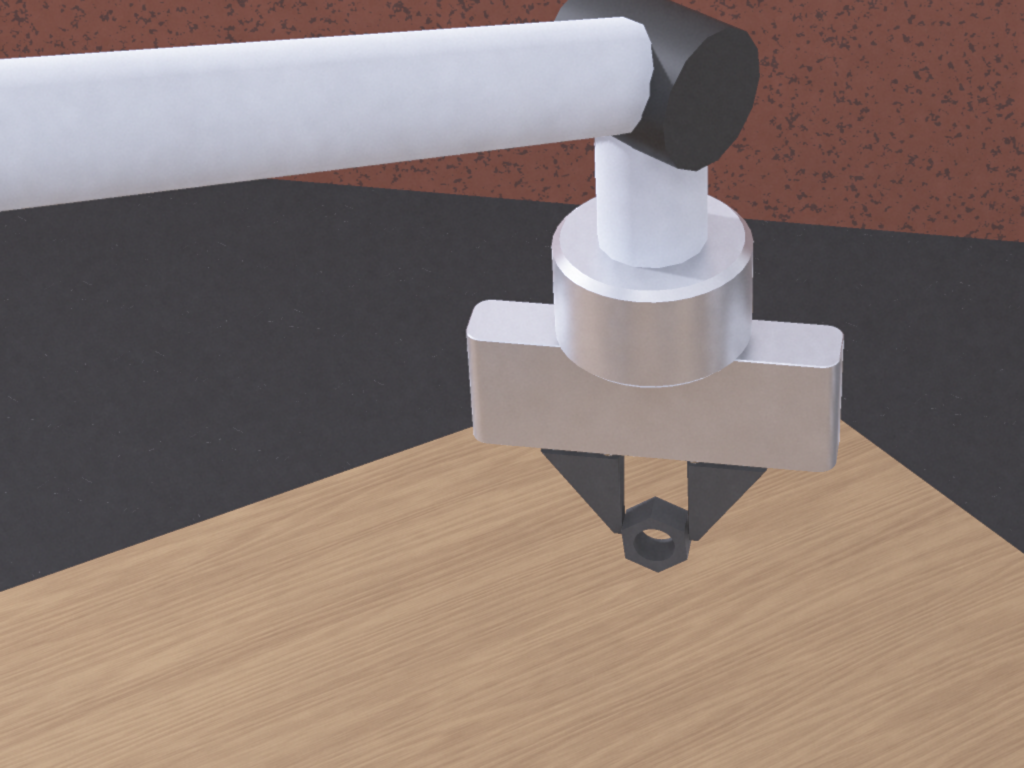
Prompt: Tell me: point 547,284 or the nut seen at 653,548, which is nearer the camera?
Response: the nut seen at 653,548

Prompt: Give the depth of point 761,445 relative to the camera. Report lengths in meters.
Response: about 0.97 m

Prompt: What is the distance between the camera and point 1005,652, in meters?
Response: about 1.37 m

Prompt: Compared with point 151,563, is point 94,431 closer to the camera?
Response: no

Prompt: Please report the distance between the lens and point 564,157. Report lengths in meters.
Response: about 3.11 m

